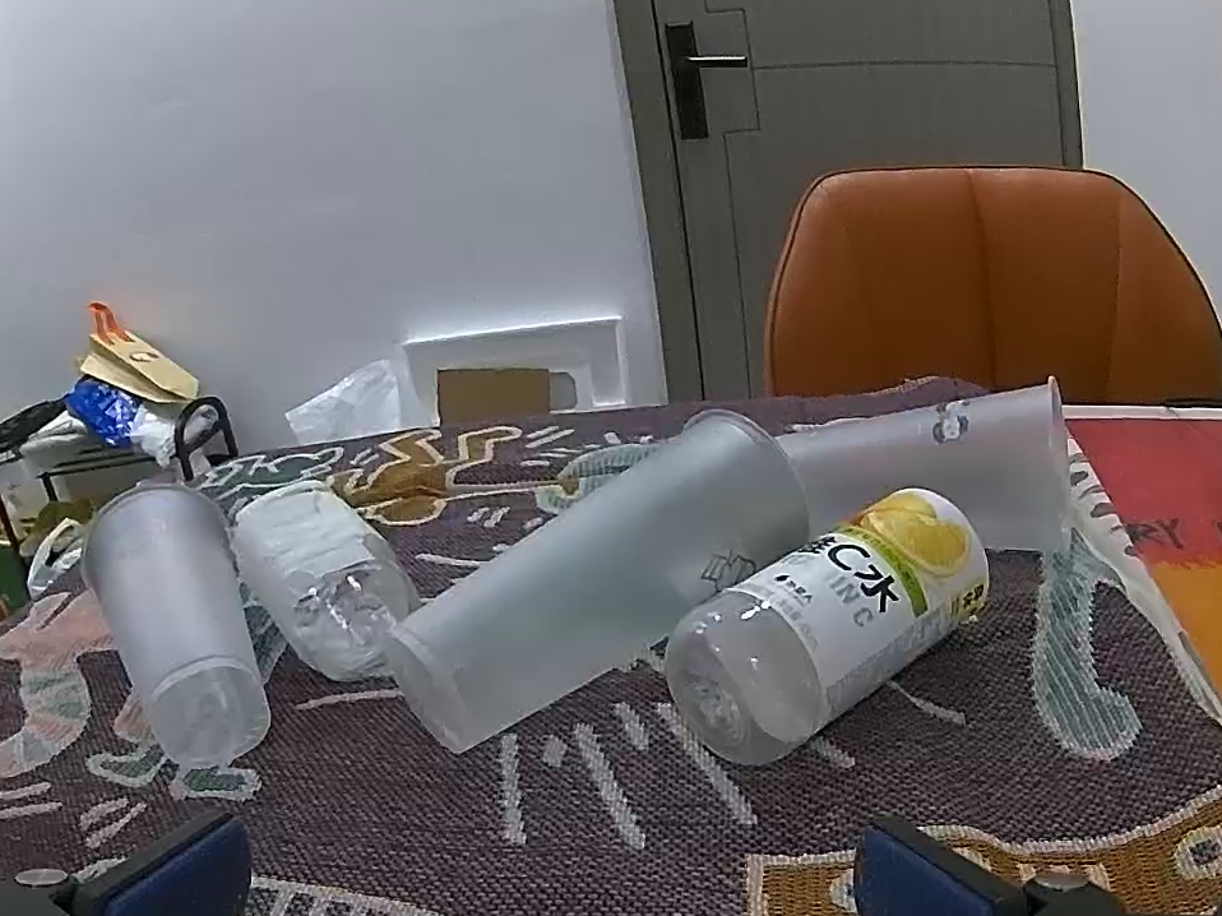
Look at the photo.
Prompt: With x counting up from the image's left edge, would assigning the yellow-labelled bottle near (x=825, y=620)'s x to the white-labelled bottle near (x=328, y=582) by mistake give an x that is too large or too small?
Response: too large

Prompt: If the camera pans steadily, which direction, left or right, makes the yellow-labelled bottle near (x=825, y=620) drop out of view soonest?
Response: left

